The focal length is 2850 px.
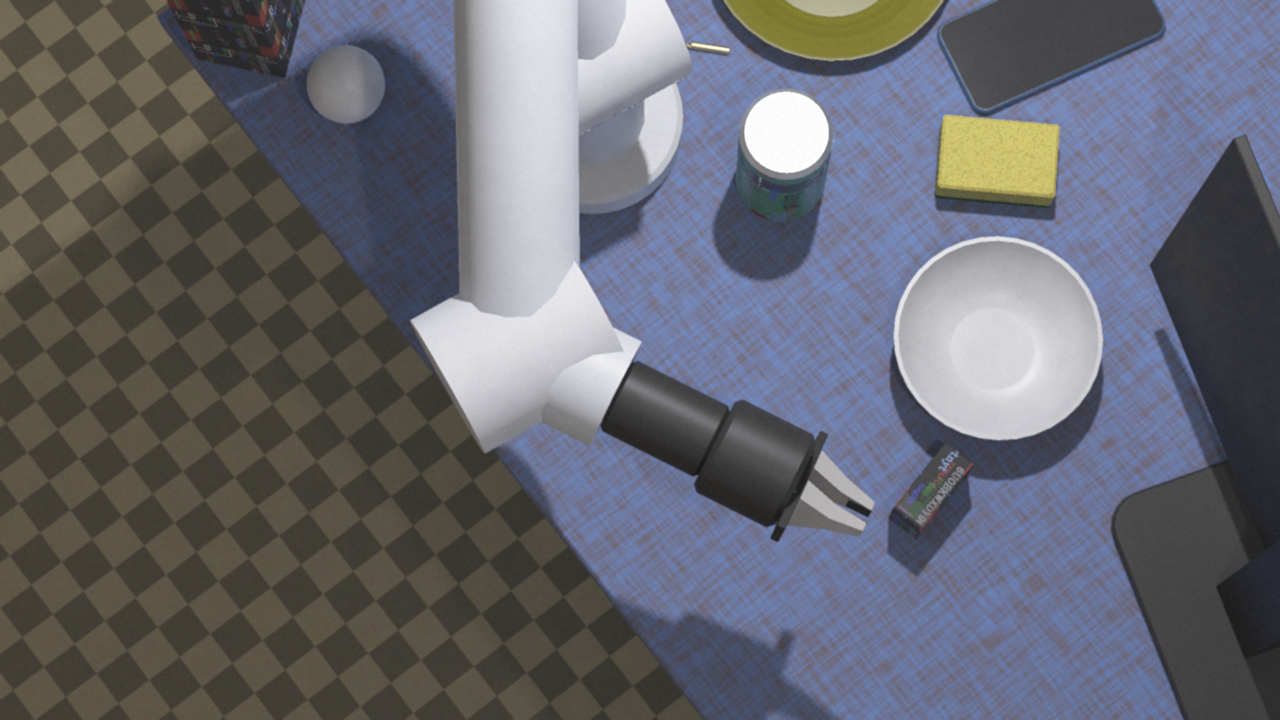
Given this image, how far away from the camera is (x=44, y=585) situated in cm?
298.6

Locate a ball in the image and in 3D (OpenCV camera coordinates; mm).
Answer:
(345, 84), at (-213, -200, 2067)

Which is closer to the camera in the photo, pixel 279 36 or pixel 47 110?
pixel 279 36

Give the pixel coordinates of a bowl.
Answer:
(998,338)

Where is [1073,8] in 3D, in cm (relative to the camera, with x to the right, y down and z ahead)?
(32.3, -26.2, 212.3)

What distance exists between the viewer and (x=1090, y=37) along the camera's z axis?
211.8 cm

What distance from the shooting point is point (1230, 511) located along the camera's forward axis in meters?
2.039

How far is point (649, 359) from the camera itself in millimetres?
2078

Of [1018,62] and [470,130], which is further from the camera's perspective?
[1018,62]

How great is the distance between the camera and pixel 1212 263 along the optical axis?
72.78 inches

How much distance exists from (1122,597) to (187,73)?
1.440 m

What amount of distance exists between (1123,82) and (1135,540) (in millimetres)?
345

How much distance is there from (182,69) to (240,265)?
0.758 ft

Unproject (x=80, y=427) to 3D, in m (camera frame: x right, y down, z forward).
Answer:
(-0.593, 0.072, 3.022)

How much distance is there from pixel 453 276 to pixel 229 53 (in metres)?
0.232

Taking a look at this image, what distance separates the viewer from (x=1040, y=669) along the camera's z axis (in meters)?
2.026

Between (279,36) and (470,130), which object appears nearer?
(470,130)

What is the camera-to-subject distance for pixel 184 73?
3105 mm

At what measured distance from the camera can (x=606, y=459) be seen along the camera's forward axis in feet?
6.766
